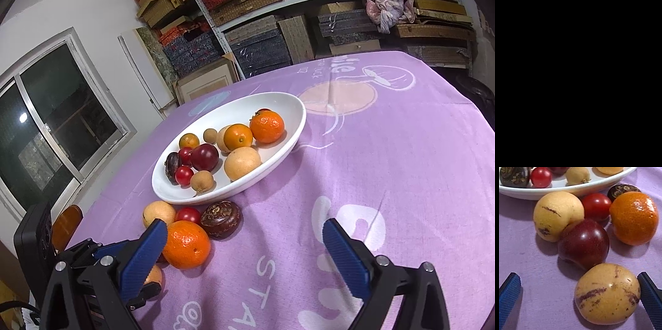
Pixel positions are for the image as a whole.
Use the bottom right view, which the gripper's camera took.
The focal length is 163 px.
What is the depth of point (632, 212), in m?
0.124
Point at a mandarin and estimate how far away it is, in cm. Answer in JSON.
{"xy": [633, 218], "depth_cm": 12.3}
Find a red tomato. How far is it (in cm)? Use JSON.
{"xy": [596, 206], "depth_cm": 15.5}
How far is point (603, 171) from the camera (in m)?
0.208
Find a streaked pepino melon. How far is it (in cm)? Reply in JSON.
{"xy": [606, 293], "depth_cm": 9.1}
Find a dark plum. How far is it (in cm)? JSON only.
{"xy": [584, 243], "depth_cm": 11.6}
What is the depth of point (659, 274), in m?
0.131
